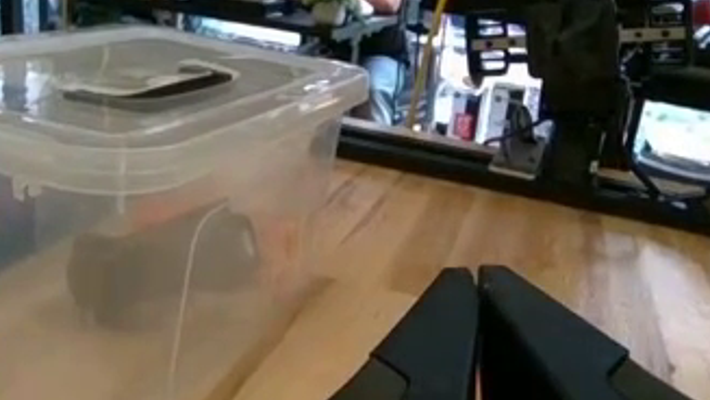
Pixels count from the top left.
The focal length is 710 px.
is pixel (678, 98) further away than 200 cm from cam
no
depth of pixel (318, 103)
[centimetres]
Close to 38.8 cm.
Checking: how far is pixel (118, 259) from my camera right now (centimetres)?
The depth is 32.3 cm.
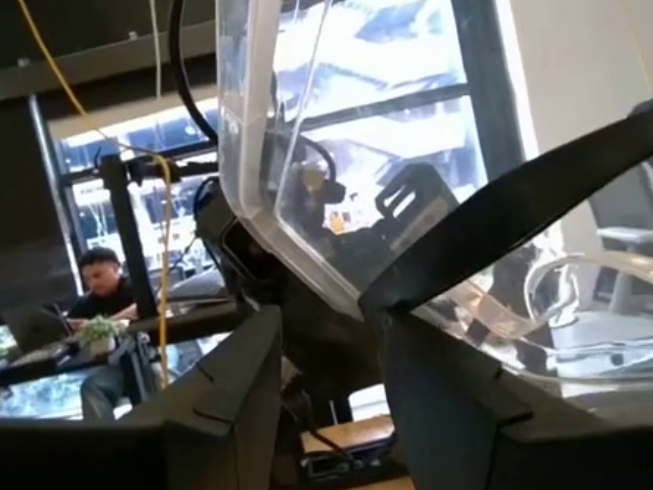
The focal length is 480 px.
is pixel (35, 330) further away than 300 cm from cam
no
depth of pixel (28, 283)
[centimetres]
Close to 305.7 cm.
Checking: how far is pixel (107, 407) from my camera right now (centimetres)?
The depth is 246.7 cm.
